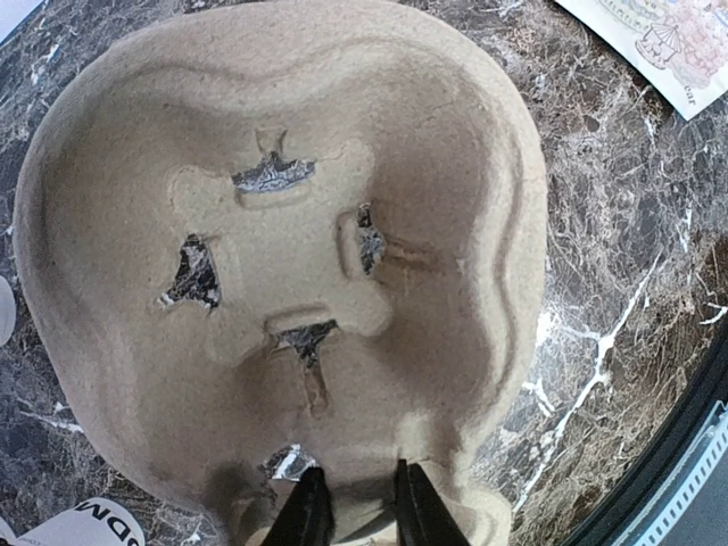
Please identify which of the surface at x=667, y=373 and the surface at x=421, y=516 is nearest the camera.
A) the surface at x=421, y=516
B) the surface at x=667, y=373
A
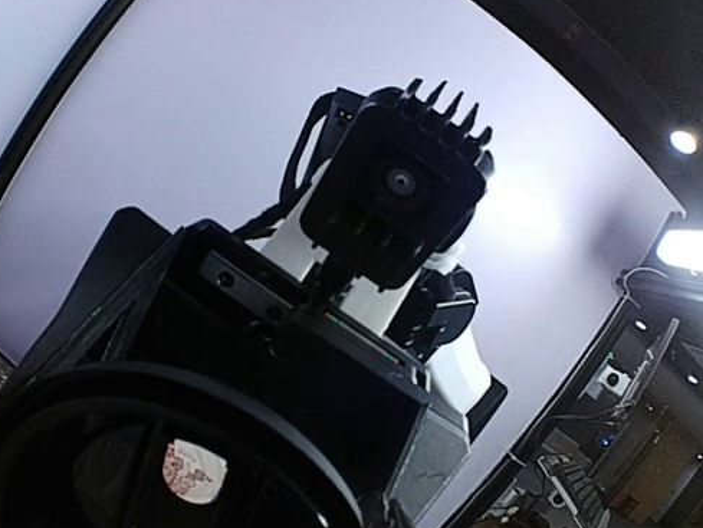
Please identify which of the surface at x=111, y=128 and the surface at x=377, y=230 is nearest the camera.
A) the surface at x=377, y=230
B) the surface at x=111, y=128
A
